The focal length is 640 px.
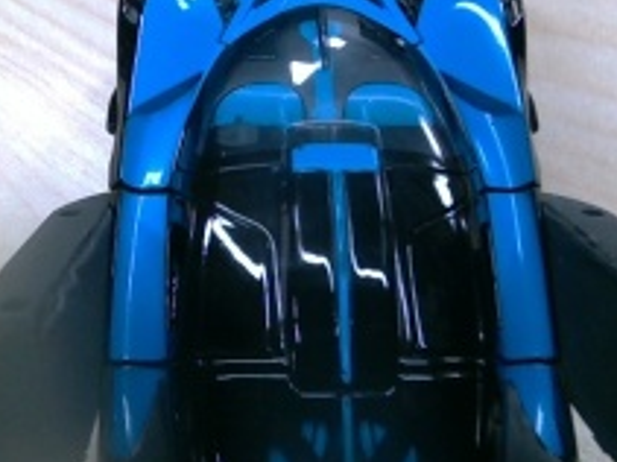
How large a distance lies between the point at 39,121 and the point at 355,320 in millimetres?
94

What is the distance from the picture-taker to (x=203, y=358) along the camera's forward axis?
0.254 ft

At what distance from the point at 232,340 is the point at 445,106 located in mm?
42

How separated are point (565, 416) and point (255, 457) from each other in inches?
1.50

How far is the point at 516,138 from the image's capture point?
3.44 inches

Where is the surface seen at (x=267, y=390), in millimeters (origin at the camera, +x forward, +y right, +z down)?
(76, -5, 19)

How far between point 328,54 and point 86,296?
0.045 m

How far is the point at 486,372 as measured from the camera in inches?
3.15

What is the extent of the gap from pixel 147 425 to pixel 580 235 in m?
0.059

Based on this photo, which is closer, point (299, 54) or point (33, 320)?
point (33, 320)

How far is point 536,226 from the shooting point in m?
0.086

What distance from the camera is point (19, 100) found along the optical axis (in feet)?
0.450

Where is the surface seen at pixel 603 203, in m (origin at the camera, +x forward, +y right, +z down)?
(0.130, 0.058, -0.006)

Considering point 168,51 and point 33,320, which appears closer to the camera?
point 33,320

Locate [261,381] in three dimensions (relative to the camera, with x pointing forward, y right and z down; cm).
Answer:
(7.6, -0.6, 1.8)

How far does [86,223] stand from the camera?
0.081 meters

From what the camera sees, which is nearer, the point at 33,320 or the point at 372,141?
the point at 33,320

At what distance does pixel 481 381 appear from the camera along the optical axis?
0.261 ft

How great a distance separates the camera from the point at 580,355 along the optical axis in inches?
3.23

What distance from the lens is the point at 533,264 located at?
8.4 cm

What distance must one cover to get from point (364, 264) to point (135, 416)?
33 millimetres
